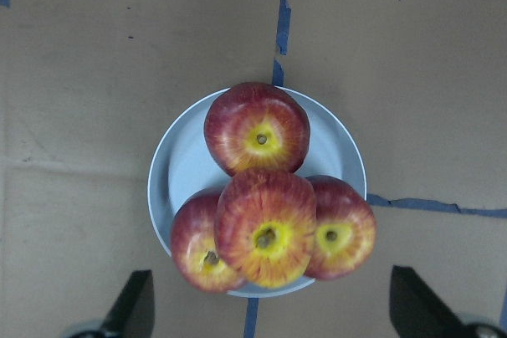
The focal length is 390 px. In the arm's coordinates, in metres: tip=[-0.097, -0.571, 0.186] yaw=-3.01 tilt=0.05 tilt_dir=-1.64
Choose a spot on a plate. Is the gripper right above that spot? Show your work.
Plate: pixel (184, 168)
Spot straight below the gripper: (262, 238)
Gap right in the image ≈ -0.060 m
Gap up in the image ≈ 0.023 m
Image right, in the arm's axes = (cos(yaw), sin(yaw)) = (cos(-3.01), sin(-3.01)) = (-0.991, -0.131)
Image up, in the arm's axes = (-sin(yaw), cos(yaw)) = (0.131, -0.991)
Move = gap right × image right + gap up × image up = -0.060 × (-0.991, -0.131) + 0.023 × (0.131, -0.991) = (0.062, -0.015) m
Target = tip + move = (-0.097, -0.571) + (0.062, -0.015) = (-0.035, -0.586) m
Length of the move = √(0.062² + (-0.015)²) = 0.064 m
Lined up (within 0.02 m)? 0.064 ≥ 0.02, so no
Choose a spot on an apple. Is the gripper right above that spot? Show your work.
Apple: pixel (257, 126)
Spot straight below the gripper: (262, 238)
Gap right in the image ≈ 0.001 m
Gap up in the image ≈ 0.060 m
Image right, in the arm's axes = (cos(yaw), sin(yaw)) = (cos(-3.01), sin(-3.01)) = (-0.991, -0.131)
Image up, in the arm's axes = (-sin(yaw), cos(yaw)) = (0.131, -0.991)
Move = gap right × image right + gap up × image up = 0.001 × (-0.991, -0.131) + 0.060 × (0.131, -0.991) = (0.007, -0.060) m
Target = tip + move = (-0.097, -0.571) + (0.007, -0.060) = (-0.090, -0.631) m
Length of the move = √(0.007² + (-0.060)²) = 0.060 m
Lined up (within 0.02 m)? 0.060 ≥ 0.02, so no
